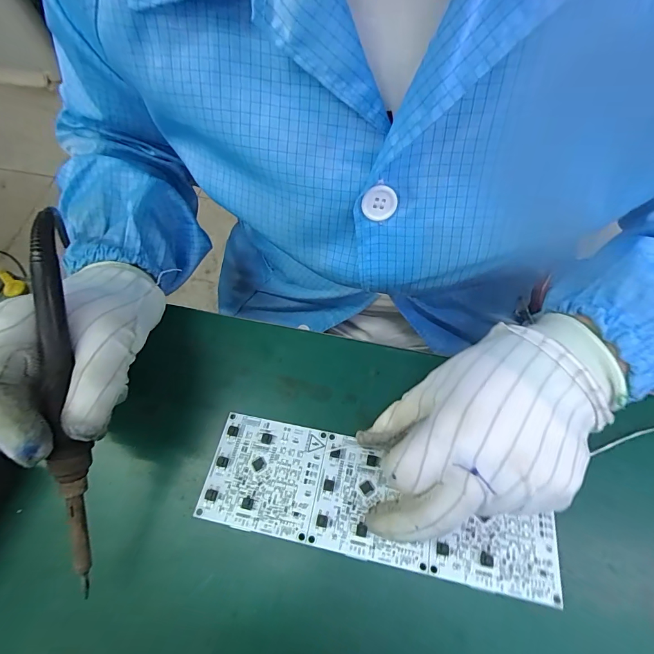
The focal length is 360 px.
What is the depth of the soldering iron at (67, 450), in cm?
19.3
